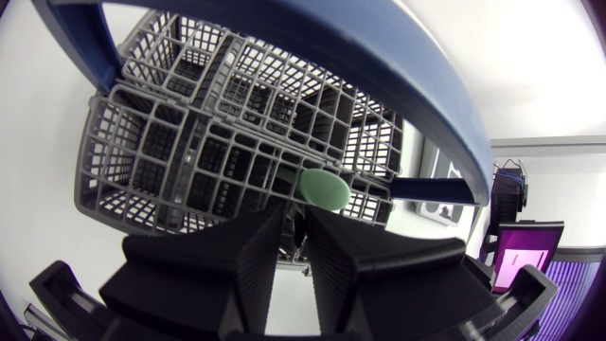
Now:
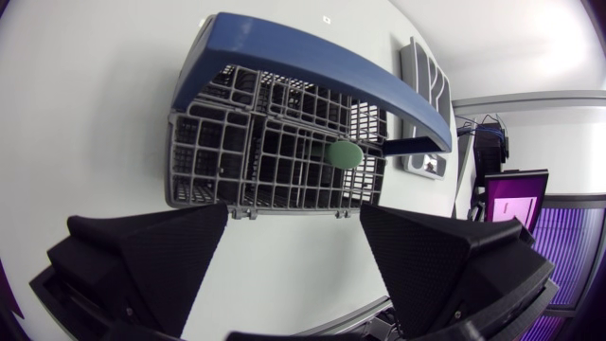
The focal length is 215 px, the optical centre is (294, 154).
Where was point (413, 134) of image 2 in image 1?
[432, 174]
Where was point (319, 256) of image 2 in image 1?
[295, 300]
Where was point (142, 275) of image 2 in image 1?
on the gripper
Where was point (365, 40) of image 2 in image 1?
hidden
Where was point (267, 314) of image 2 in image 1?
out of view
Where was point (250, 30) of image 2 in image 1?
moved
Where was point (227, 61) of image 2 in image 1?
moved
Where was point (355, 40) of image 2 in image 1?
hidden
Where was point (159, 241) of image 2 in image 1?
on the gripper
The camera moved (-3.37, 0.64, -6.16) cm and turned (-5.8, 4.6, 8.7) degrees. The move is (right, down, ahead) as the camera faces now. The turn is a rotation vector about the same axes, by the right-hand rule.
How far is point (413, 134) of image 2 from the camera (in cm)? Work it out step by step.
Same point in image 1: (432, 174)
Lens distortion: too large to triangulate
Estimated depth: about 42.9 cm
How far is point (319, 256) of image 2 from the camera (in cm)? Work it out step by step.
Same point in image 1: (295, 300)
Lens distortion: too large to triangulate
Estimated depth: about 33.7 cm
